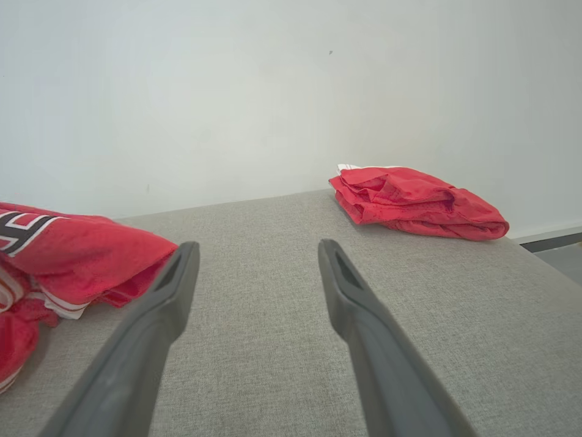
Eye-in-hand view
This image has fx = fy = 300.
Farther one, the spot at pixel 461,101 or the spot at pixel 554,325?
the spot at pixel 461,101
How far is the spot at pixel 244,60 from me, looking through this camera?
54.3 centimetres
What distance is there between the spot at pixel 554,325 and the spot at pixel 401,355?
25.4 centimetres
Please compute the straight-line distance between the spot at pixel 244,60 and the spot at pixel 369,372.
57.9 centimetres
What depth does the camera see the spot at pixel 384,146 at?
65.2 centimetres
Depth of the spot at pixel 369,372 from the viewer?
6.7 centimetres
